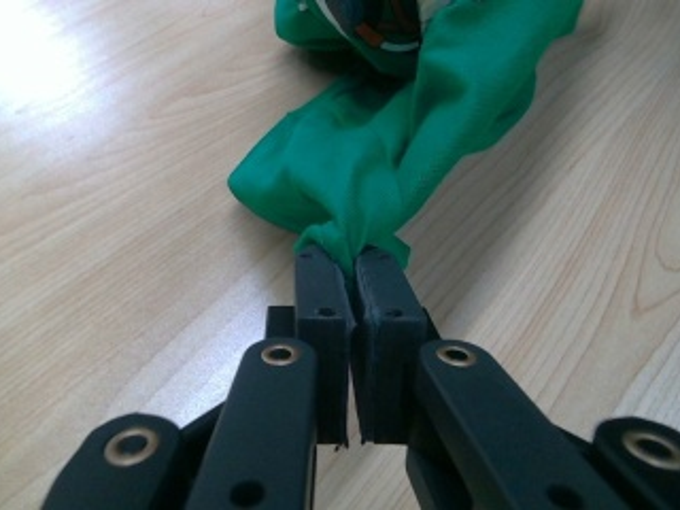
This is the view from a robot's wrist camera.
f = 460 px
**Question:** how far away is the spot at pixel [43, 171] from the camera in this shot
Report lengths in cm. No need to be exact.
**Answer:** About 21 cm from the camera.

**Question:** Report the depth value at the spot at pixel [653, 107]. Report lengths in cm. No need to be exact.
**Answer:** About 26 cm.

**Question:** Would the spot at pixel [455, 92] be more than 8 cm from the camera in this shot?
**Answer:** Yep

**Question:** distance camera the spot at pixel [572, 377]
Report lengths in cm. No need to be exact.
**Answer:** Close to 18 cm.

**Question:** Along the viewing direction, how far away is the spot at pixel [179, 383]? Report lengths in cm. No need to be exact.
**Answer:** I'd estimate 17 cm.

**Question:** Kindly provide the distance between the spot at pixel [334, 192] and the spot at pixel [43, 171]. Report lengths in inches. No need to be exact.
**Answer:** Approximately 6 in.

